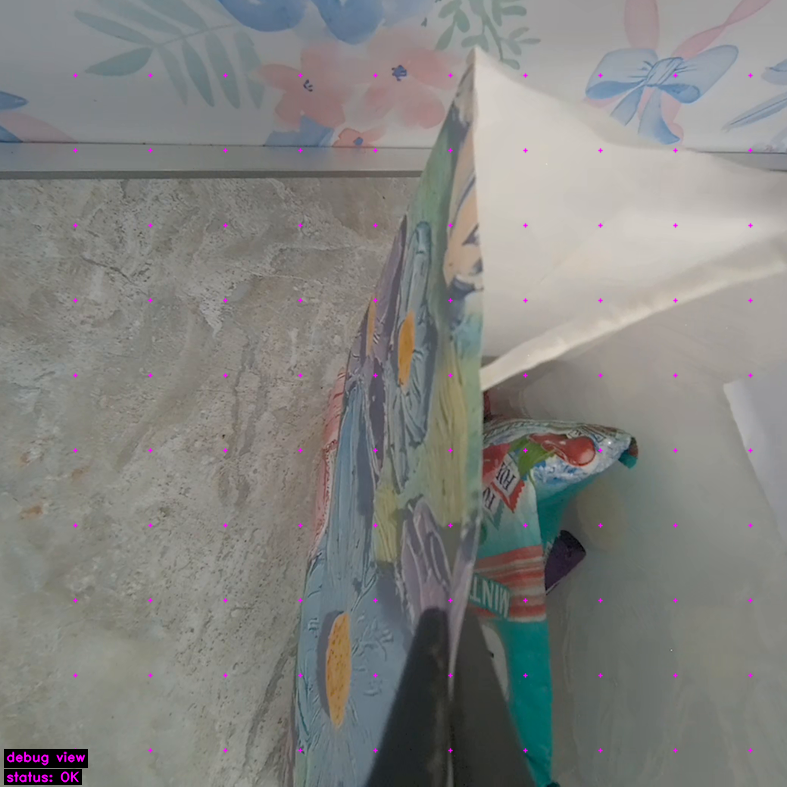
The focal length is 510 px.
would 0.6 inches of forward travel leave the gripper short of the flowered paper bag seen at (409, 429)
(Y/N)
Y
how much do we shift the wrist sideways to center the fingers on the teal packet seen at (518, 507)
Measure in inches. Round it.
right: 1
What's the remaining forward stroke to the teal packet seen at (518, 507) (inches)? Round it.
3
